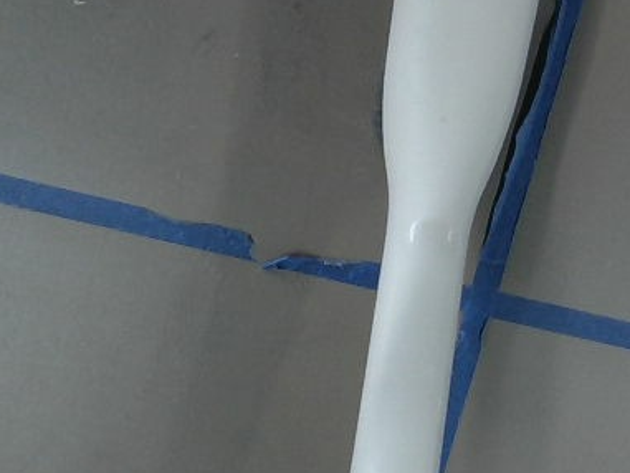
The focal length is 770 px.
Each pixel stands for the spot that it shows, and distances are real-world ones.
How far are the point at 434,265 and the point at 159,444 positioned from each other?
5.55 inches

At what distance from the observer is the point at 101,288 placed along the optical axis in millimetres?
273

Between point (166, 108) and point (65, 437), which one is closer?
point (166, 108)

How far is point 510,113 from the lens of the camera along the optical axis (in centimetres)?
20.5

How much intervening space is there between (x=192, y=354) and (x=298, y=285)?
46mm

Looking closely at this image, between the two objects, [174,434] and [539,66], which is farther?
[174,434]

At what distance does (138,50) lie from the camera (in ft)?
0.842

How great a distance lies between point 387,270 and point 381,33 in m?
0.091

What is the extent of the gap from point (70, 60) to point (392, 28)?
114 mm

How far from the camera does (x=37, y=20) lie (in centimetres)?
25.5

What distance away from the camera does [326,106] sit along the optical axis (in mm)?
259

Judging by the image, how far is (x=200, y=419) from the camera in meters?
0.282

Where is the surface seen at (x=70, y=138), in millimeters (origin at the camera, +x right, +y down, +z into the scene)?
(-82, -33, 263)

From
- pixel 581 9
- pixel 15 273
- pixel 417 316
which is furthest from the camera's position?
pixel 15 273

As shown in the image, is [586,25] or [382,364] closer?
[382,364]

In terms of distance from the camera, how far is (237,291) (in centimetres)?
27.2

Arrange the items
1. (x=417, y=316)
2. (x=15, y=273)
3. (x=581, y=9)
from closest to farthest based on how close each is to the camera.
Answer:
(x=417, y=316) < (x=581, y=9) < (x=15, y=273)

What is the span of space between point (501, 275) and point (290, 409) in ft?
0.298

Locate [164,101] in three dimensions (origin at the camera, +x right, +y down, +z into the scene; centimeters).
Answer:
(-5.0, -4.5, 26.0)

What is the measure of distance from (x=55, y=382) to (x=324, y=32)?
15.6 centimetres

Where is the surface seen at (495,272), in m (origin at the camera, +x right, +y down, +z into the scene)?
(0.064, 0.013, 0.269)

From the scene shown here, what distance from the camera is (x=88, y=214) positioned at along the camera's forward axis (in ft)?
0.877

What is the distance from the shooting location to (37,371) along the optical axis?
0.279 metres
